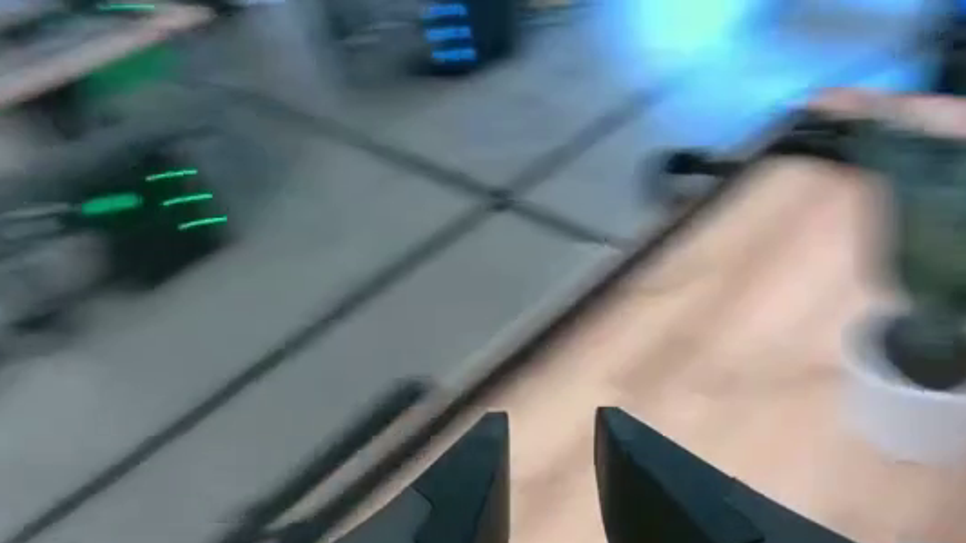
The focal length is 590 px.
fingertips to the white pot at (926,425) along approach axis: 0.246 metres
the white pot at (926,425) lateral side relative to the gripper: right
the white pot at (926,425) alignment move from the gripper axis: right 0.275 metres / down 0.133 metres
